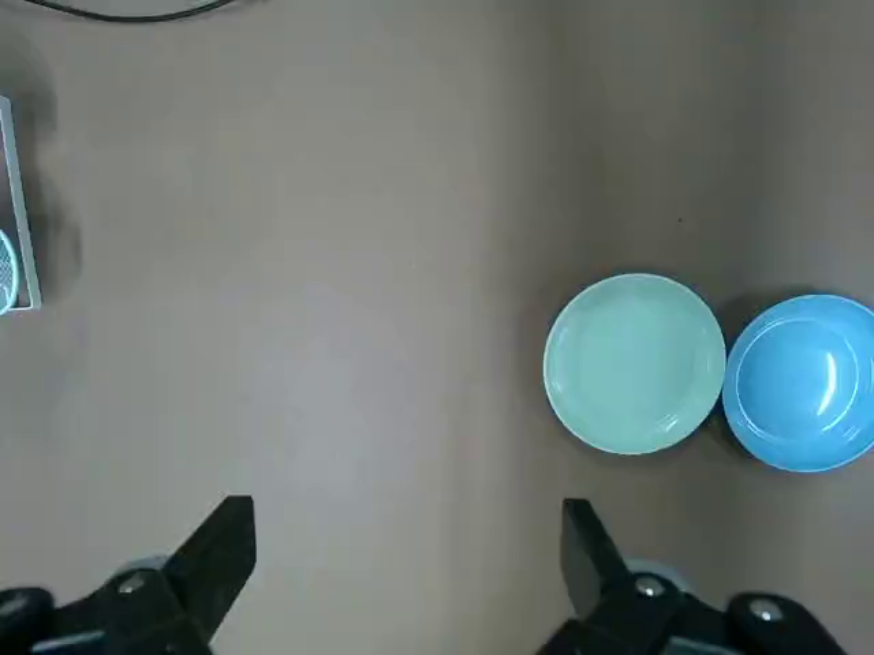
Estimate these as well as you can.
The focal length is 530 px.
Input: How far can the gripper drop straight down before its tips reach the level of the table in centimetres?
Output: Around 45.0cm
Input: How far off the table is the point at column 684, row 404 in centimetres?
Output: Around 1.6cm
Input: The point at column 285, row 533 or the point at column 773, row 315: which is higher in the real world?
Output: The point at column 773, row 315
